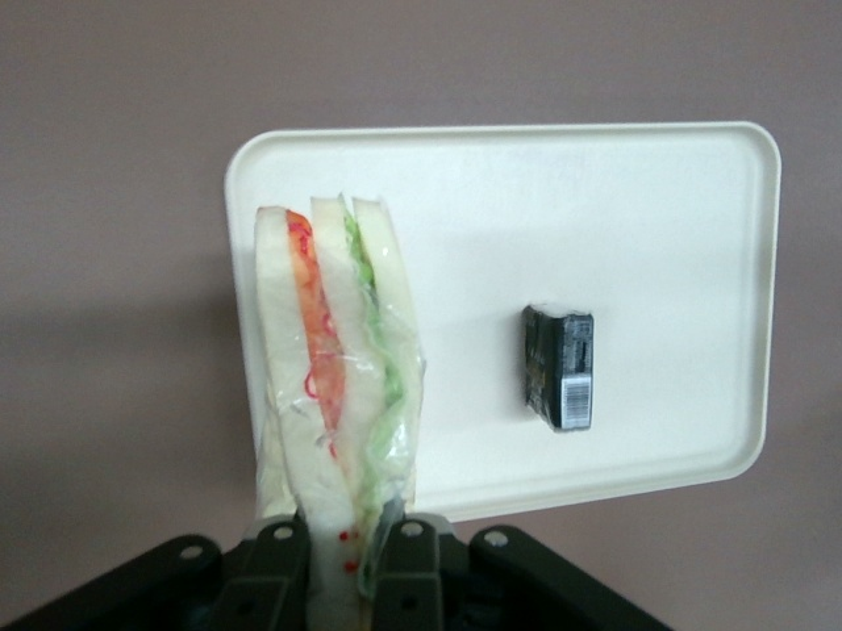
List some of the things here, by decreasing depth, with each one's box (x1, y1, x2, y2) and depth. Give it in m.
1. white tray: [226, 122, 780, 519], 0.372 m
2. small black box: [522, 305, 595, 431], 0.310 m

